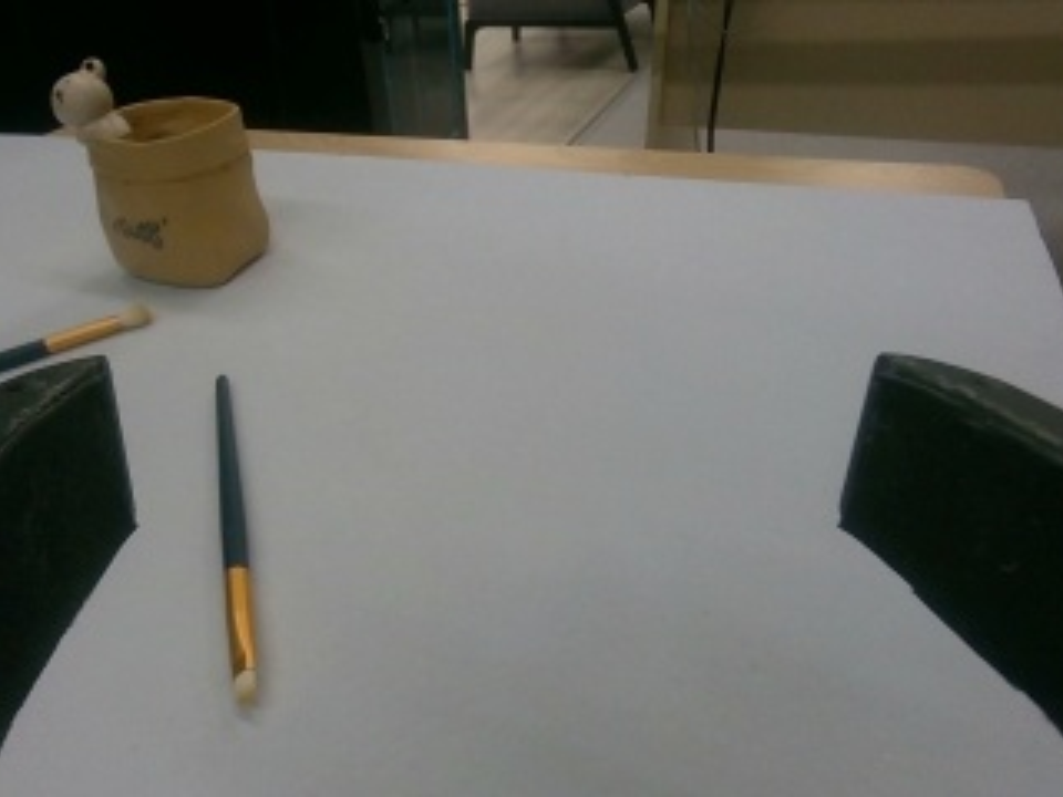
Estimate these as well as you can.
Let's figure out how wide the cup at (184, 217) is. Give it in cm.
8 centimeters
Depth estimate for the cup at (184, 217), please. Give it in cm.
35 centimeters
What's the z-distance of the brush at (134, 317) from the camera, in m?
0.34 meters
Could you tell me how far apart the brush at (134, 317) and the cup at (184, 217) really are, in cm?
5 centimeters
